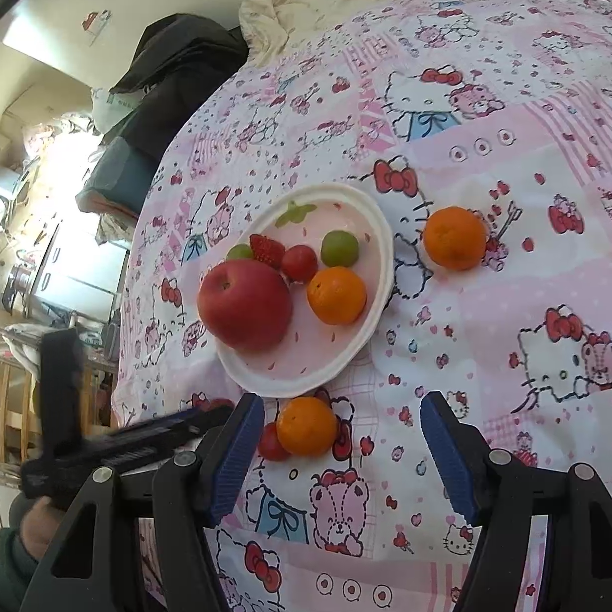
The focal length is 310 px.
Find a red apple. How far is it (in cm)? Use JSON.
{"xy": [245, 304], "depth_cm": 23.2}
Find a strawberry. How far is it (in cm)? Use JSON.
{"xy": [267, 250], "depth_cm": 28.1}
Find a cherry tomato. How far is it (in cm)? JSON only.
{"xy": [269, 448], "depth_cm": 21.2}
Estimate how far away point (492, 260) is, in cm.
19.1
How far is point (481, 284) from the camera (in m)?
0.18
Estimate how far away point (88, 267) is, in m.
1.88
